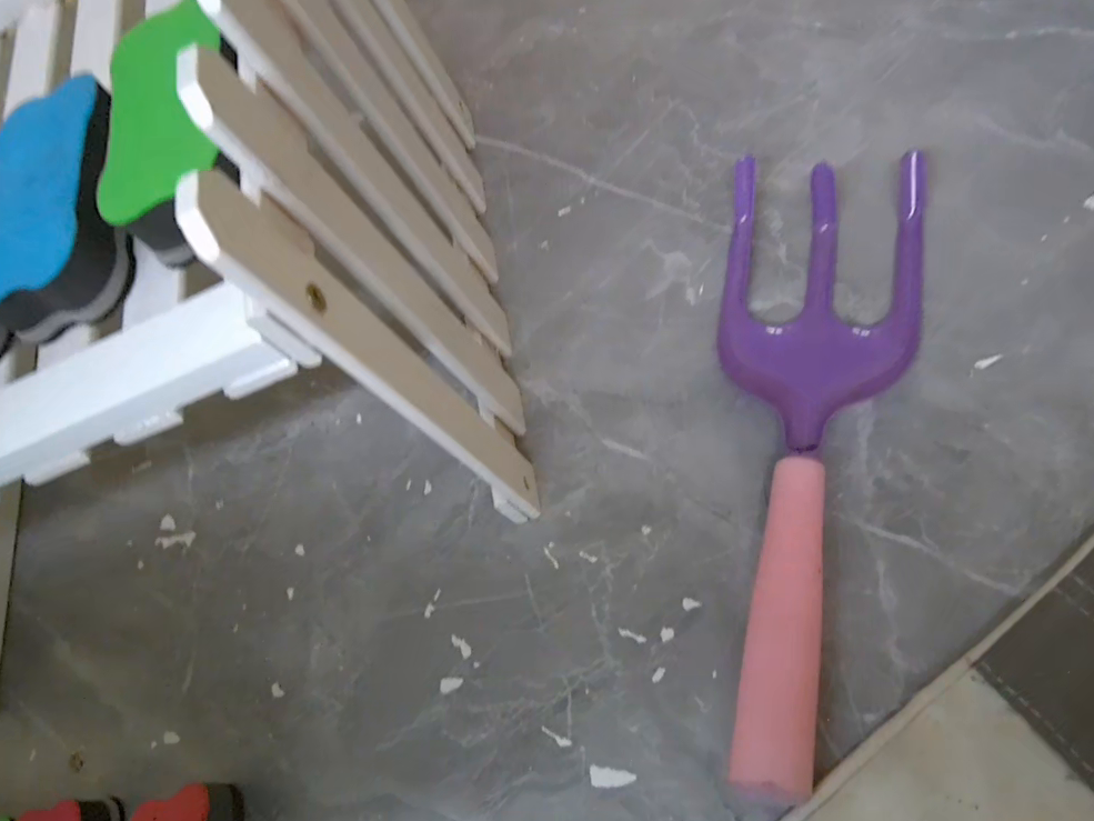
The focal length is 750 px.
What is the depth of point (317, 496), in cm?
33.3
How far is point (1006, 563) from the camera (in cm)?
24.0
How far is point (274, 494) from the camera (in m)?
0.34
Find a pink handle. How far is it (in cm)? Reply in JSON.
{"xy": [783, 646], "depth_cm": 23.4}
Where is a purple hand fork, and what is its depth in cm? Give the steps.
Pixel: (812, 363)
Endpoints: (769, 799), (835, 189)
Size in the image = √((835 - 769)² + (799 - 189)²) = 614 px
Real size ≈ 21.3 cm
Depth = focal length · real size / size in the image = 750 · 21.3 / 614 = 26.0 cm
